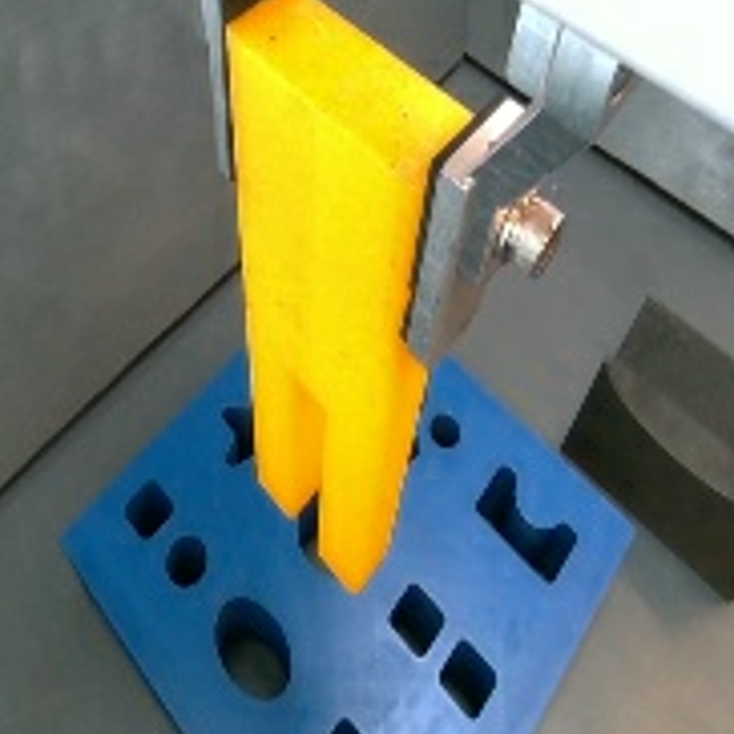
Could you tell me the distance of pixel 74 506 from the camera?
39.0cm

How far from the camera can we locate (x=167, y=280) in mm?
451

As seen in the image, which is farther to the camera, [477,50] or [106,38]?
[477,50]

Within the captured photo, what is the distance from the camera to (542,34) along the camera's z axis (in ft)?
0.307

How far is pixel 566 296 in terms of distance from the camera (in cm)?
51.1

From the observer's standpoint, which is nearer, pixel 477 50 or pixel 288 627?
pixel 288 627

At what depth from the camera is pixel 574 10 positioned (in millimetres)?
76

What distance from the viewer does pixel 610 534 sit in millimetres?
365

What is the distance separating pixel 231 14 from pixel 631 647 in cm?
36.2

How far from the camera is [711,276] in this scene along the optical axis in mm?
536

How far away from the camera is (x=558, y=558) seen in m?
0.379

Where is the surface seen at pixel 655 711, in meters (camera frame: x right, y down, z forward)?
(0.160, 0.145, 0.372)

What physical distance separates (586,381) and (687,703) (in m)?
0.168

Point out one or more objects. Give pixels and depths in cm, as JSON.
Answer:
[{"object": "blue block", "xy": [320, 695], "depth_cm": 30.8}]

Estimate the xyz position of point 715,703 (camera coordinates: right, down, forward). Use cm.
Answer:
(19.5, 14.2, 37.8)

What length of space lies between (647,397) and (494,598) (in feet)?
0.646

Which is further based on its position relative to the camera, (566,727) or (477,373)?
(477,373)

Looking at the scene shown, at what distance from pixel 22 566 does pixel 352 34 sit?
13.63 inches
